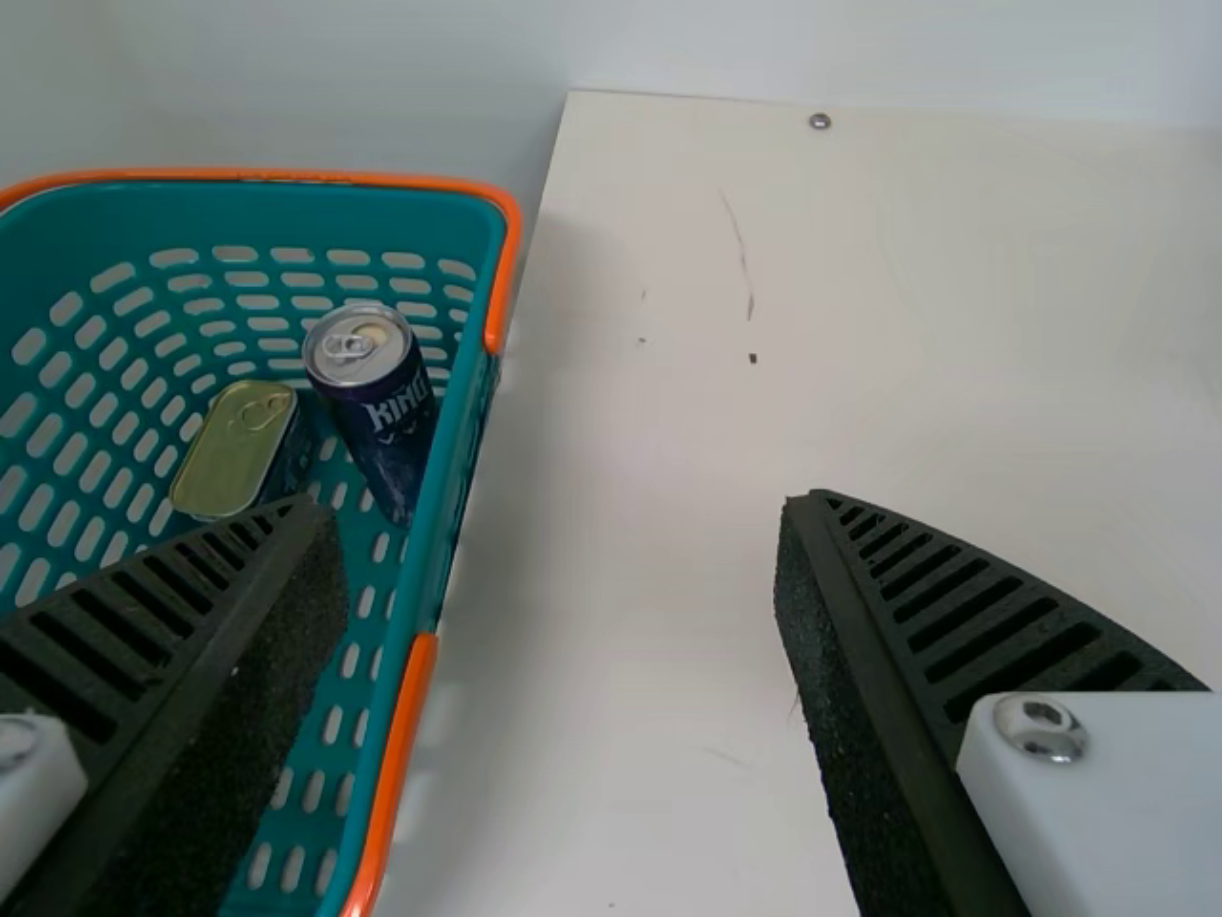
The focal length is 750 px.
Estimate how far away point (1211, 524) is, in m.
0.333
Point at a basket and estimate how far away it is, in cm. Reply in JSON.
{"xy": [163, 285], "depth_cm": 44.3}
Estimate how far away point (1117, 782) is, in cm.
6.0
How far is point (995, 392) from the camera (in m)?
0.373
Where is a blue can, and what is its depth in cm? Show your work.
Pixel: (363, 354)
Edge pixels: (341, 434), (430, 386)
Size in pixels = sqrt((430 - 341)^2 + (434 - 386)^2) = 101 px
True size: about 5.3 cm
Depth = focal length * true size / size in pixels = 750 * 5.3 / 101 = 39.4 cm
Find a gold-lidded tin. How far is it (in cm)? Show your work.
Pixel: (252, 447)
Edge pixels: (200, 432), (302, 483)
Size in pixels = sqrt((302 - 200)^2 + (483 - 432)^2) = 114 px
True size: about 7.1 cm
Depth = focal length * true size / size in pixels = 750 * 7.1 / 114 = 46.7 cm
